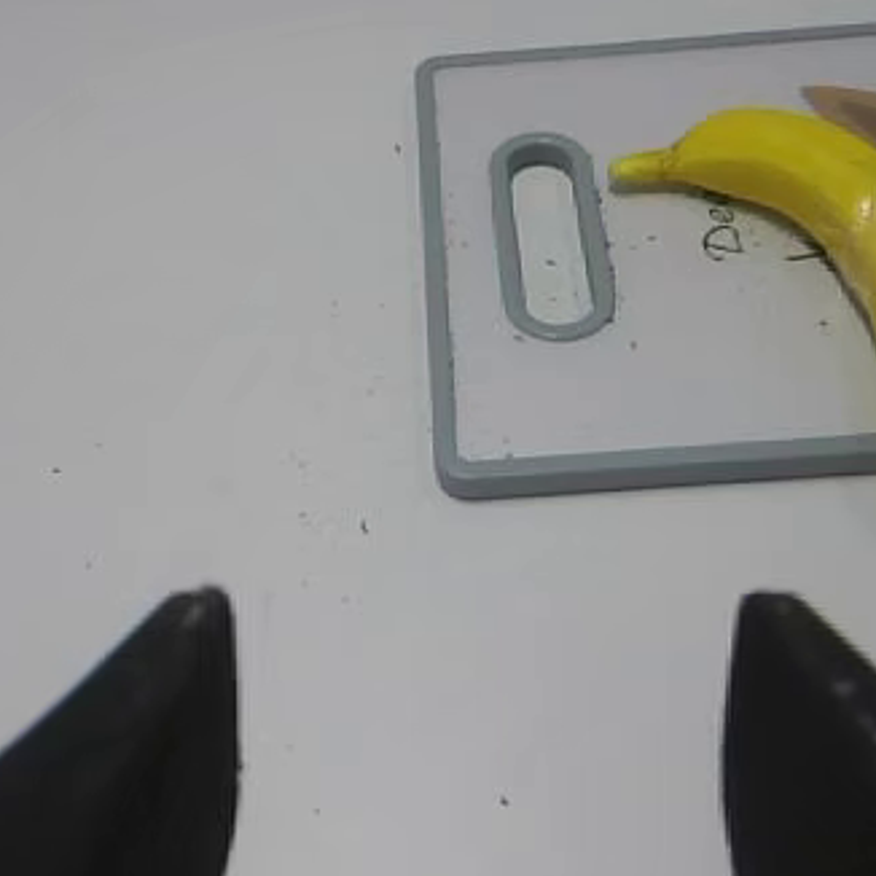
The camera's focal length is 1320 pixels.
Input: Does the TCP fall short of the cutting board at (x=474, y=458) after 400 millimetres along its heading?
Output: nope
